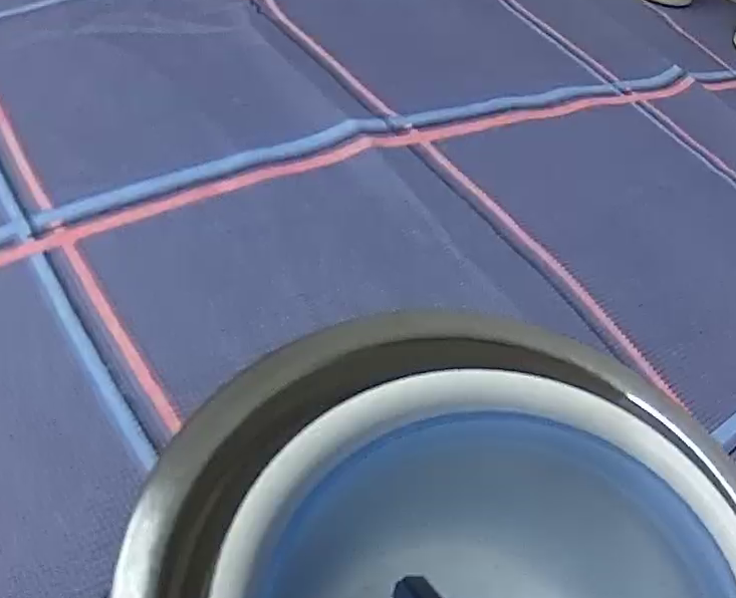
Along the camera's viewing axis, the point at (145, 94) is 11.1 in out.
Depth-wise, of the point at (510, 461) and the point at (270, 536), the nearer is the point at (270, 536).
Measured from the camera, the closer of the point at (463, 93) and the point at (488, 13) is the point at (463, 93).
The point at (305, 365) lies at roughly 5.4 in from the camera.
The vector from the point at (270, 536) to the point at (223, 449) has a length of 0.7 in.
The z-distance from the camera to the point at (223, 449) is 4.8 in.
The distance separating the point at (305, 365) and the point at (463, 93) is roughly 9.0 in.
